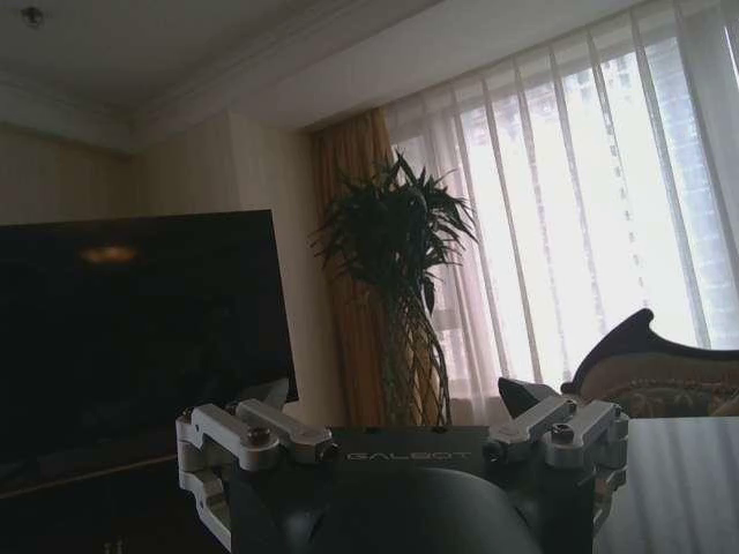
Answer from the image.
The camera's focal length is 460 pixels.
<question>Looking at this photo, what's the depth of point (456, 294)?</question>
<answer>2.65 m.</answer>
<question>Report the depth value at the tall green plant at (398, 289).</question>
<answer>2.01 m.</answer>
<question>What depth does the camera see point (661, 261) at?</question>
<answer>2.15 m.</answer>
<question>Find the distance between point (276, 36) and the camera.</question>
<answer>2.12 m.</answer>
<question>Point (276, 36) to the tall green plant at (398, 289), how far?</question>
<answer>1.32 m.</answer>
